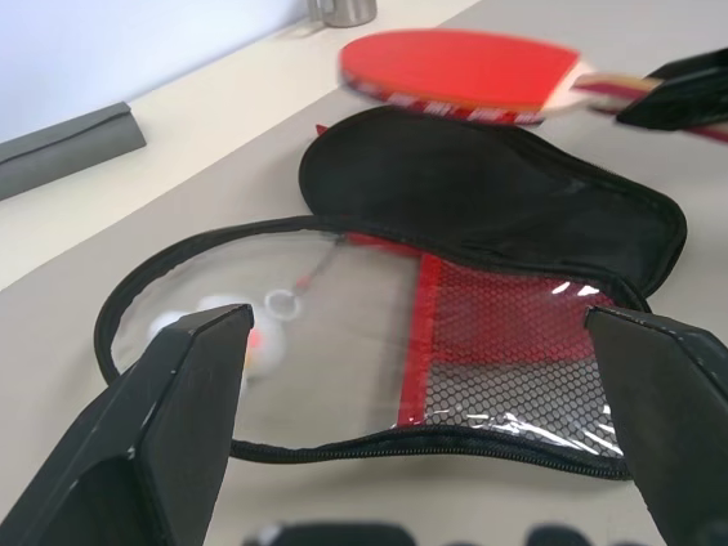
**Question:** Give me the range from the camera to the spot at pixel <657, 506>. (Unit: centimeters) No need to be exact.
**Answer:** 8 centimeters

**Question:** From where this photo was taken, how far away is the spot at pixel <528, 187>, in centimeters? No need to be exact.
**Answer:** 37 centimeters

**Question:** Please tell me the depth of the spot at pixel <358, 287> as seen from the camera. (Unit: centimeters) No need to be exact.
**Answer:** 32 centimeters

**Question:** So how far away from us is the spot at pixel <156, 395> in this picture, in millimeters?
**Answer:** 65 millimeters

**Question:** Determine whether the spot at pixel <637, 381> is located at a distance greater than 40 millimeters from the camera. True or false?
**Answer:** true

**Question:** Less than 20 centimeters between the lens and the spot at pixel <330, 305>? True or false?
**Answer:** false

